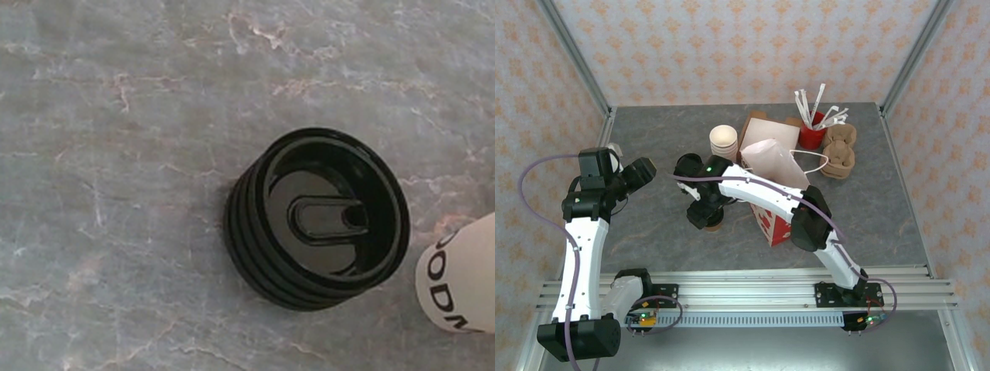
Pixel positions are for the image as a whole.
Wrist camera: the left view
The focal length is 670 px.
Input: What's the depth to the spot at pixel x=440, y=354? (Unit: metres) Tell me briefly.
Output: The depth of the spot at pixel x=440, y=354 is 0.409m.
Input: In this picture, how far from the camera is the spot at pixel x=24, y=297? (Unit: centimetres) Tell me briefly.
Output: Looking through the camera, the spot at pixel x=24, y=297 is about 31.0cm away.
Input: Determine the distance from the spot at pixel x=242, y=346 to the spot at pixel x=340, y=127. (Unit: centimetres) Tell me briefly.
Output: Going straight from the spot at pixel x=242, y=346 to the spot at pixel x=340, y=127 covers 15.9cm.
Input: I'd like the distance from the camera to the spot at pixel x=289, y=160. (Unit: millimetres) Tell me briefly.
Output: In this image, the depth of the spot at pixel x=289, y=160 is roughly 349mm.
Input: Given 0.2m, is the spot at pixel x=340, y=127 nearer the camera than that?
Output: no
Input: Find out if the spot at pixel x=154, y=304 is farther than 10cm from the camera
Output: yes
